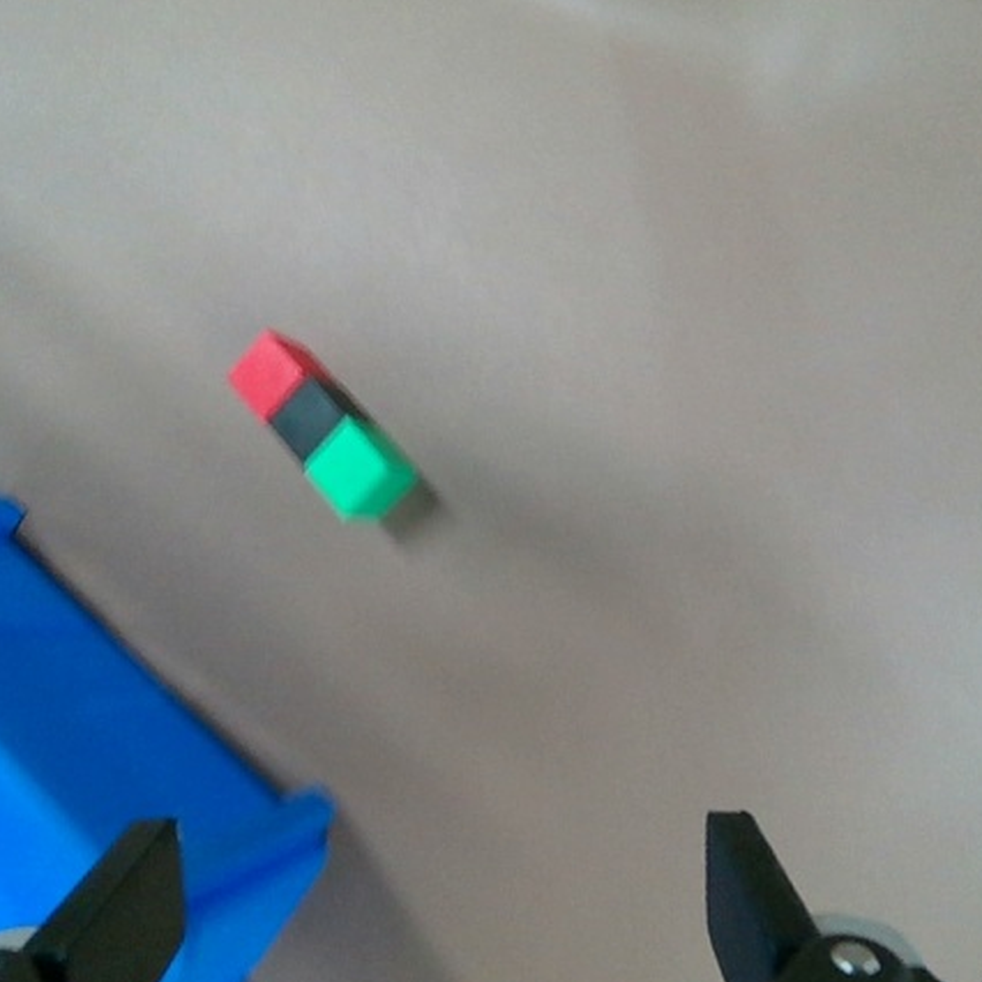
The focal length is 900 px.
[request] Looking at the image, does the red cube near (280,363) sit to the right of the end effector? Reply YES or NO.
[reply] NO
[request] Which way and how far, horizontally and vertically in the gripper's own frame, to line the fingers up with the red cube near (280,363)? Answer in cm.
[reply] 9.9 cm to the left / 9.7 cm up
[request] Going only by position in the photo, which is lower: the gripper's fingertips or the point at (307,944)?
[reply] The point at (307,944)
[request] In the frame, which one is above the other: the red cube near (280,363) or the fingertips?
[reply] The red cube near (280,363)
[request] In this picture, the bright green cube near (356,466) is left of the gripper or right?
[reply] Left
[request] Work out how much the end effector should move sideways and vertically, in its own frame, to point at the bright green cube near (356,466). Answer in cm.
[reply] 5.8 cm to the left / 4.6 cm up
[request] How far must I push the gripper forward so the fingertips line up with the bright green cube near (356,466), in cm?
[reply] Roughly 27.6 cm
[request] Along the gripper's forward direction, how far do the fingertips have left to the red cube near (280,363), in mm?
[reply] Roughly 302 mm
